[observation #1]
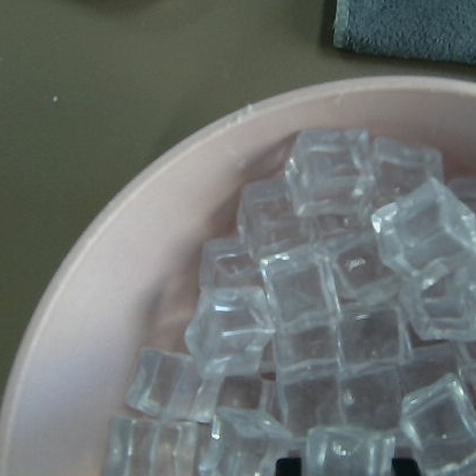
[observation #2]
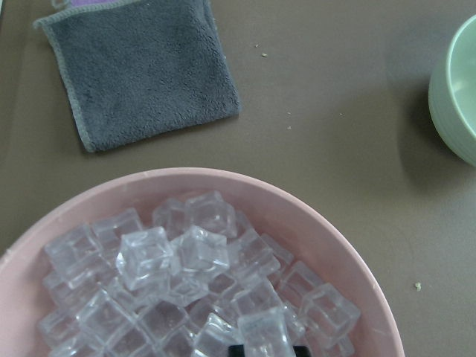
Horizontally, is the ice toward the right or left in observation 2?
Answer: left
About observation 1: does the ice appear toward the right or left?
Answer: right
